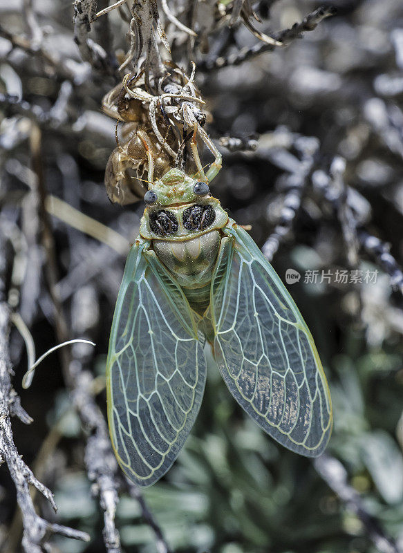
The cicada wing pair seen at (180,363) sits 95 mm from the camera.
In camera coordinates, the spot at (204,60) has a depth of 105 mm.
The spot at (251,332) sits 94 mm from the camera.
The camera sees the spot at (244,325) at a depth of 95 mm.
